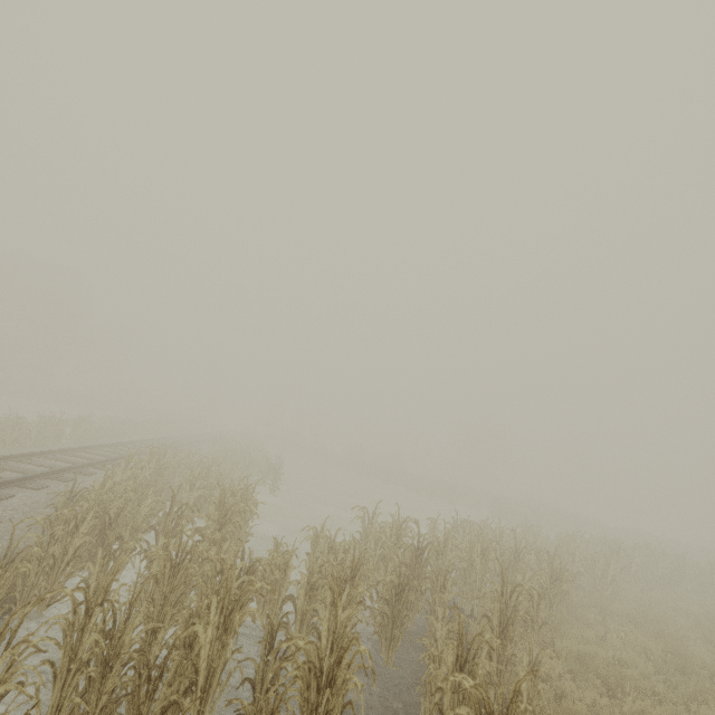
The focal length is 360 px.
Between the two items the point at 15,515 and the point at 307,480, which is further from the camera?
the point at 307,480

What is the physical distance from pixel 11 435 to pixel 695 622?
24.8 meters

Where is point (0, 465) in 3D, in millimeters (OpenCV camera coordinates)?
(-9587, 2895, 9602)

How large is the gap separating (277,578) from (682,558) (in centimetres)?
2597

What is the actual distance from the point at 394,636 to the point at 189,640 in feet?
13.0

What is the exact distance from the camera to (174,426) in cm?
3391

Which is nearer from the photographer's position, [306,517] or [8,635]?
[8,635]

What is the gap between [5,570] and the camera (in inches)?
182

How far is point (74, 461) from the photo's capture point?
1195 centimetres

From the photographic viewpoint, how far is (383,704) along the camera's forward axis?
5262 mm

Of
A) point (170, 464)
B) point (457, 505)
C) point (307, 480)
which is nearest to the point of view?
point (170, 464)

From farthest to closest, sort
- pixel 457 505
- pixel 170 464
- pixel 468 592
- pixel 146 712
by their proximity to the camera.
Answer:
pixel 457 505 > pixel 170 464 > pixel 468 592 > pixel 146 712

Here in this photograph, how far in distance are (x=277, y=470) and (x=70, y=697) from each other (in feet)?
50.9

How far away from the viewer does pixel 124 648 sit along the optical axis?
12.6 ft

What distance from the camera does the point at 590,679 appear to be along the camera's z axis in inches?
268

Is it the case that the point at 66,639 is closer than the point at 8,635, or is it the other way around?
the point at 66,639

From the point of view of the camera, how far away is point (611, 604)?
40.2 feet

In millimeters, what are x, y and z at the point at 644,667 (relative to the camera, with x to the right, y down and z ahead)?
(5912, 6396, 7375)
